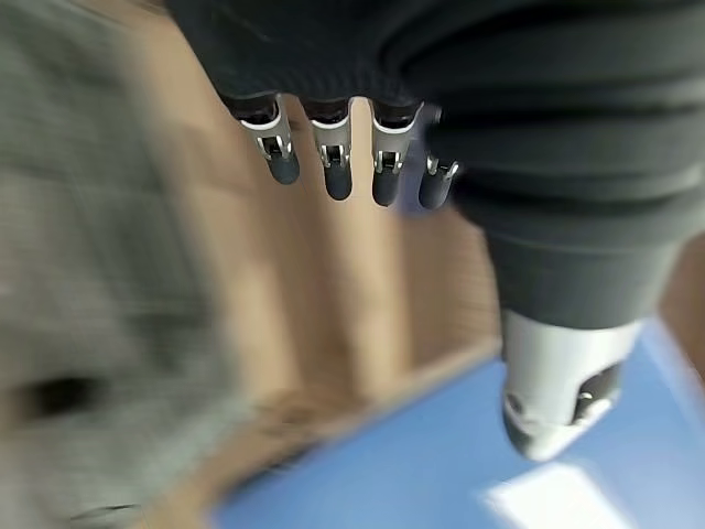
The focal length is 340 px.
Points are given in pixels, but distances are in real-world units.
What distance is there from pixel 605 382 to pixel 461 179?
0.168ft

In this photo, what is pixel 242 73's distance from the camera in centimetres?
7.7

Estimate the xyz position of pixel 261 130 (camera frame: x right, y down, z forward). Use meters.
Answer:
(-0.040, -0.062, 0.139)

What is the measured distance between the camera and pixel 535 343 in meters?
0.07

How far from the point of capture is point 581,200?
0.05 m

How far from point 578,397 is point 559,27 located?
6.8 centimetres

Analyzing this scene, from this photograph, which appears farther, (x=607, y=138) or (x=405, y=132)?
(x=405, y=132)

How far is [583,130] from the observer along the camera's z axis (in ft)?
0.15

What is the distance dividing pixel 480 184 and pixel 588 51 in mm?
24

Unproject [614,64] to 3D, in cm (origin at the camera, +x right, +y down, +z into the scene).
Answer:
(3.0, -2.6, 4.1)

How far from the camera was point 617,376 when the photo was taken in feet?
0.24

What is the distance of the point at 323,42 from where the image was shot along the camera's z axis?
6.1cm

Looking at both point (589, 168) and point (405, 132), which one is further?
point (405, 132)

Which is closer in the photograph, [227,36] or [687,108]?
[687,108]

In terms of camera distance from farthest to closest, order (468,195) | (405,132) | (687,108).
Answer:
(405,132)
(468,195)
(687,108)

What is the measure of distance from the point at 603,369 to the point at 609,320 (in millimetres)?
14

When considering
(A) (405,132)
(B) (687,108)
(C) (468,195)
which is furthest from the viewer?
(A) (405,132)

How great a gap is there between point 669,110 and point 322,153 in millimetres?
143

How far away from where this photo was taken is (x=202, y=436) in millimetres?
807

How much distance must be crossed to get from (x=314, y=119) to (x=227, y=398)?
2.935 feet

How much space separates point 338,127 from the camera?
0.14 m

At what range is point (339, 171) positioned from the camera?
17.7cm

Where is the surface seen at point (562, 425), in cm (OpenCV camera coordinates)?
(4.7, 3.3, 8.1)
